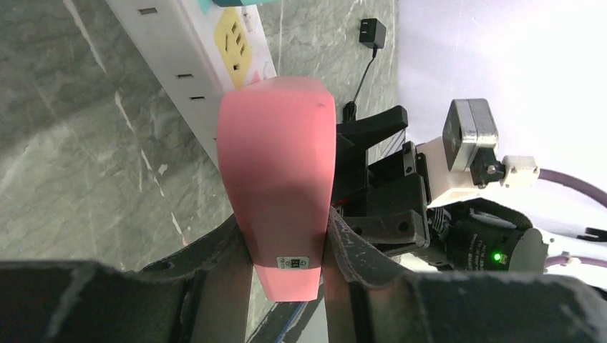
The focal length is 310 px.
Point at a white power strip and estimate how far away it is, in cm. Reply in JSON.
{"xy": [201, 43], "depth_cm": 16.0}
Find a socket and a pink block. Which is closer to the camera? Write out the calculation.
Socket: at (230, 41), depth ≈ 17.7 cm
Pink block: at (277, 113), depth ≈ 8.3 cm
Compare the depths: 8.3 < 17.7
Closer to the camera: pink block
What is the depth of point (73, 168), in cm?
18.2
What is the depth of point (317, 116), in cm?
8.4
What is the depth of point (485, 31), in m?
0.606
